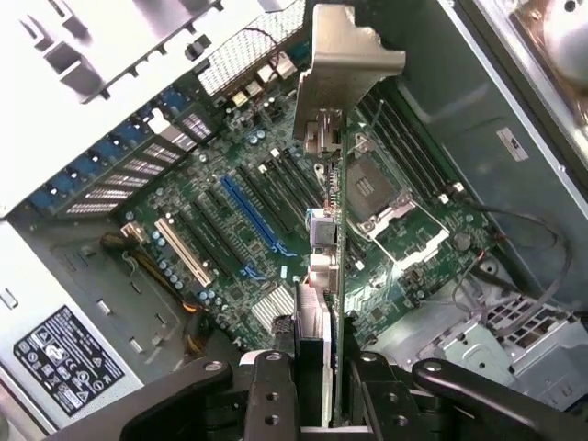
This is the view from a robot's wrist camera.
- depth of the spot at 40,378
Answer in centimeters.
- roughly 24.9 cm
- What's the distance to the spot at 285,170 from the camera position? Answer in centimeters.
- roughly 38.7 cm
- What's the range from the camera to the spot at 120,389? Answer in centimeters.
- roughly 25.3 cm
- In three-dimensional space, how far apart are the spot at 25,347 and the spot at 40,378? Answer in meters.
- roughly 0.024 m
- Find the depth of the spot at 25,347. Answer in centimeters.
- roughly 24.8 cm
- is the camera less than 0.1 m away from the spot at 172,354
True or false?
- false
